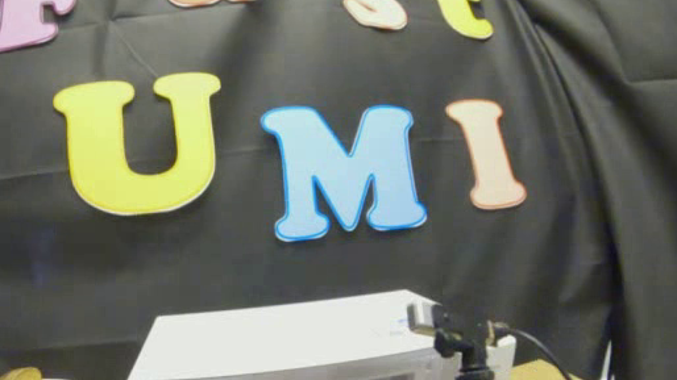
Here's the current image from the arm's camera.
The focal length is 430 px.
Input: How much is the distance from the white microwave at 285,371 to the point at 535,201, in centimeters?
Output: approximately 95.1cm
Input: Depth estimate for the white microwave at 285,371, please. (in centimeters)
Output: approximately 37.2cm
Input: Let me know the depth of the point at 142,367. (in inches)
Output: approximately 14.5in
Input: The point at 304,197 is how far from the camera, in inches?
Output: approximately 34.8in
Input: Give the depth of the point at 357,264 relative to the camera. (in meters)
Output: approximately 0.898m
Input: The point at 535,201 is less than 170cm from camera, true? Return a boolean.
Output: true
